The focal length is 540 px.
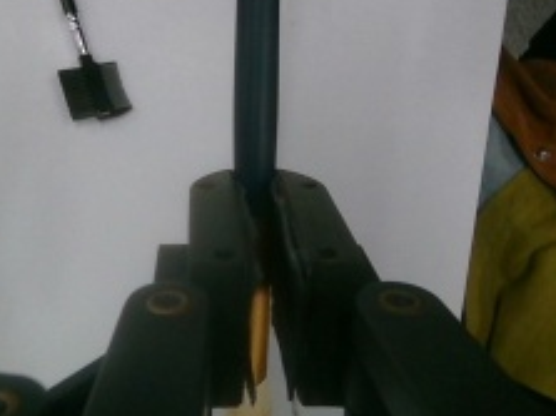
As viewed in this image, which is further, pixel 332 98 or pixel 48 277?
pixel 332 98

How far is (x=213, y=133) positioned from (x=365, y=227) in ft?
0.249

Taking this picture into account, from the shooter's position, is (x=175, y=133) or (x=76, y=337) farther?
(x=175, y=133)

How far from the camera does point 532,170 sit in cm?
33.4

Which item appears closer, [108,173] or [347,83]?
[108,173]

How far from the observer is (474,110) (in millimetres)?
267

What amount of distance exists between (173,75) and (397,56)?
0.108 m

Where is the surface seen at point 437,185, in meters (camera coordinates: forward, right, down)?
(0.252, 0.070, -0.010)

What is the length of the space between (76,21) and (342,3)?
0.411 feet

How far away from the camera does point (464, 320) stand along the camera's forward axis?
322mm

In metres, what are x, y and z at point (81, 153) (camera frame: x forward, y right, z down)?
(0.209, -0.079, -0.022)

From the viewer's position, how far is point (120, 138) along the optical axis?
0.215 meters

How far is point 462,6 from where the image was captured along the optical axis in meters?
0.280

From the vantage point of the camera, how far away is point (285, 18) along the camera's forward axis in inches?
9.85

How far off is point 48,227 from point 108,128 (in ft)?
0.155

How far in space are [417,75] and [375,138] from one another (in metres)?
0.041

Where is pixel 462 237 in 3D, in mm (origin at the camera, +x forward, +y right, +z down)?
(249, 79, 13)

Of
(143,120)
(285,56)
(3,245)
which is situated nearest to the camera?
(3,245)

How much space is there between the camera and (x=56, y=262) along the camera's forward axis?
0.197 meters

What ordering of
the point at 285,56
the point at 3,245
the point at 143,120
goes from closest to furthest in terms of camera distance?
the point at 3,245 < the point at 143,120 < the point at 285,56

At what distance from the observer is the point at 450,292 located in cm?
24.1

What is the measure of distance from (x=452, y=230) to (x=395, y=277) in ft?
0.117

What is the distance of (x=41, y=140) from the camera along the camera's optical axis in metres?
0.205
